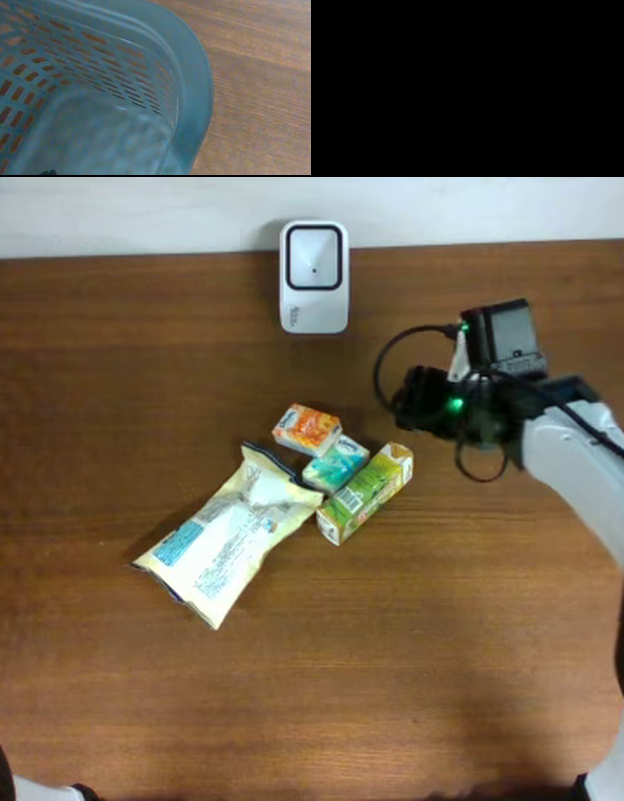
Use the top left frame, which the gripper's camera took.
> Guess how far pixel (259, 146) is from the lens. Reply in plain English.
The estimated depth of pixel (259, 146) from the camera is 392 mm.
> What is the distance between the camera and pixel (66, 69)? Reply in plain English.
The distance between the camera and pixel (66, 69) comes out to 389 mm.
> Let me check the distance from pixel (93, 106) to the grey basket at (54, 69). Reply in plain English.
The distance of pixel (93, 106) from the grey basket at (54, 69) is about 81 mm.
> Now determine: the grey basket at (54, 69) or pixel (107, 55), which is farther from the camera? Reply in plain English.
Between pixel (107, 55) and the grey basket at (54, 69), the one that lies farther from the camera is the grey basket at (54, 69).
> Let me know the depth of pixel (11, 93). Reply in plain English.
Pixel (11, 93) lies at roughly 368 mm from the camera.
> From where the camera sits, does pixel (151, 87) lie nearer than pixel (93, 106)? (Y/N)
Y
